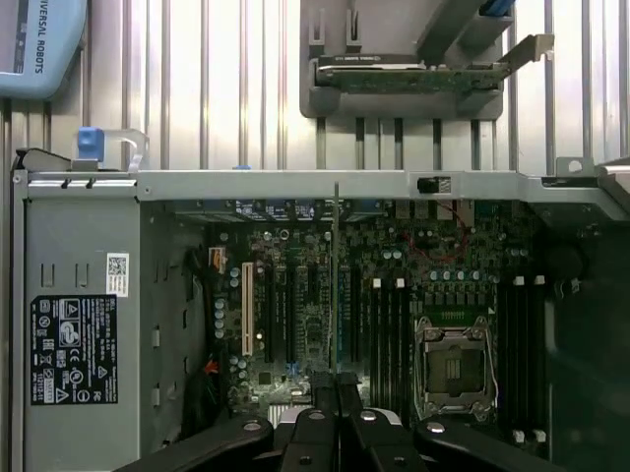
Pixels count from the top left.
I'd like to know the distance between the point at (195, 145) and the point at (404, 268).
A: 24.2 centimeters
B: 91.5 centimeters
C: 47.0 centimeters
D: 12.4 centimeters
A
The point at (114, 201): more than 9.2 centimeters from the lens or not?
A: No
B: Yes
B
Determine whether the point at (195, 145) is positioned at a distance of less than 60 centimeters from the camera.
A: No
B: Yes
B
